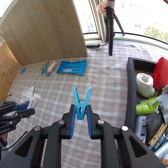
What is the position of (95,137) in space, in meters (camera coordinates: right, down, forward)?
(0.012, 0.052, 0.064)

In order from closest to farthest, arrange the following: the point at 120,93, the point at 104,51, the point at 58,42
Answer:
the point at 120,93 < the point at 58,42 < the point at 104,51

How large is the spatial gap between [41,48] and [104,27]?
30.9 cm

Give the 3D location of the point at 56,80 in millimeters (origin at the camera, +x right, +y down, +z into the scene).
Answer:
(-107, -15, 302)

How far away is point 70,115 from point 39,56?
0.410 m

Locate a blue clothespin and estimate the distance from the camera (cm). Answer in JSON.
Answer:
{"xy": [81, 105], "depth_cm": 11.6}

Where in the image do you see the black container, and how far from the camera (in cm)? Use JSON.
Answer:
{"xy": [129, 90], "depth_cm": 18.7}

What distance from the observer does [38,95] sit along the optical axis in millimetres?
165

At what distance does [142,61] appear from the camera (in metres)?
0.196

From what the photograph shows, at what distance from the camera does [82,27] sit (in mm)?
352

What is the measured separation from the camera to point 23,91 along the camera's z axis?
1.062ft

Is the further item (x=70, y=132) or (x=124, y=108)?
(x=124, y=108)

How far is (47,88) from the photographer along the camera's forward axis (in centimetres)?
29.4

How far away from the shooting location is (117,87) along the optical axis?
228mm

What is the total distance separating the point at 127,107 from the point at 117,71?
0.416 feet

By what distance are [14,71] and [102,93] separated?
0.645 meters

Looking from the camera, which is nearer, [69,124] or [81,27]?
[69,124]

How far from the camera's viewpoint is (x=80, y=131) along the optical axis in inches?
7.62

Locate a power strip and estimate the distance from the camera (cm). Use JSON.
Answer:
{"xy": [93, 45], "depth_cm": 31.9}

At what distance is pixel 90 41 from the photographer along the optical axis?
36.7 centimetres
